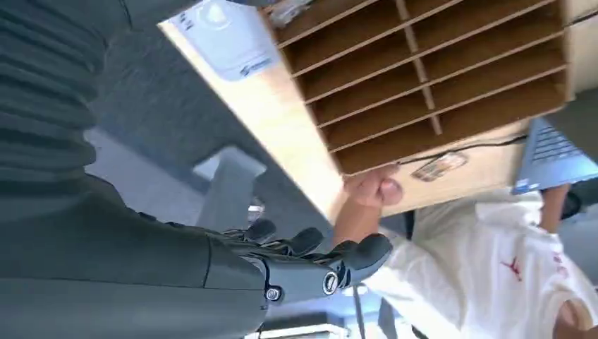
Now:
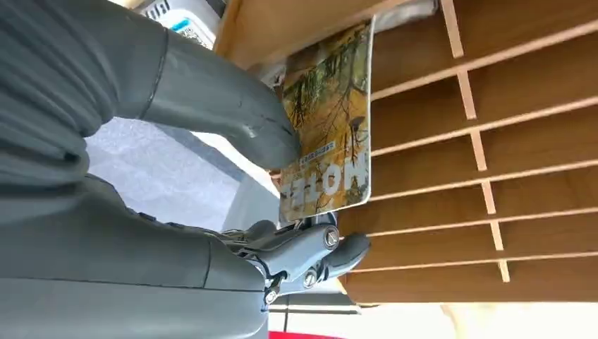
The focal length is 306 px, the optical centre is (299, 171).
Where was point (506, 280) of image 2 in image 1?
[438, 131]
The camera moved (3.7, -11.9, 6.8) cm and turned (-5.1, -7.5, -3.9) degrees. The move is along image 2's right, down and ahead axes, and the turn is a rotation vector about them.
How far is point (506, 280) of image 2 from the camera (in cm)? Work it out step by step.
Match in image 1: (438, 131)
Lens distortion: small
With the camera's turn undone = (438, 131) rotated by (5.1, 7.5, 3.9) degrees = (496, 111)
Disparity in y = 111 - 280 = -169 px
Pixels from centre = 111 - 171 = -60 px
Depth = (focal length * move down - pixels from centre * move ahead) / disparity = (306 * (-11.9) - (-60) * 6.8) / (-169) = (-3641.4 - (-408)) / (-169) = -3233.4 / (-169) = 19.1 cm
